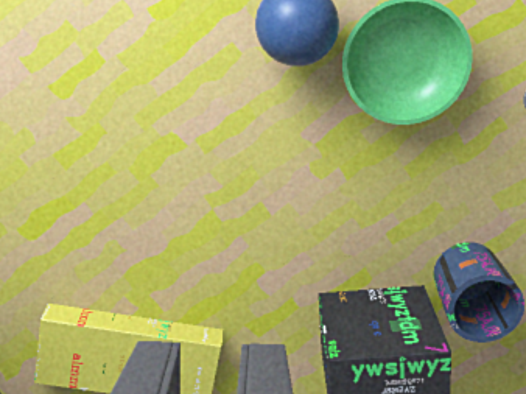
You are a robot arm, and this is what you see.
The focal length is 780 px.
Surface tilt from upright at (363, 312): 0°
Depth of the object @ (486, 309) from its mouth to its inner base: 1.8 in
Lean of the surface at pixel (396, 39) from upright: 90°
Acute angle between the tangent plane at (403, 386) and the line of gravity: 90°
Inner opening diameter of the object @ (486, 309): 1.7 in
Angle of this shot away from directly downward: 23°
